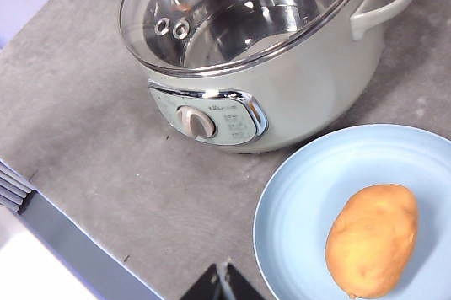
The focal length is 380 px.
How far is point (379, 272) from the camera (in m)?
0.27
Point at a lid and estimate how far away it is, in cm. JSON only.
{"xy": [193, 37], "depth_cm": 43.7}
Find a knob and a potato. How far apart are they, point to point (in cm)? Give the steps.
Knob: pixel (196, 125), depth ≈ 35.0 cm
Potato: pixel (373, 234), depth ≈ 27.8 cm
Offset in the image plane ≈ 16.3 cm
Depth offset = 35.0 - 27.8 = 7.2 cm
Straight-line distance = sqrt(offset in the image plane^2 + depth offset^2) = sqrt(16.3^2 + 7.2^2) = 17.8 cm
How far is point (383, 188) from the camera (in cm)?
29.7
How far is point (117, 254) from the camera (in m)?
0.42
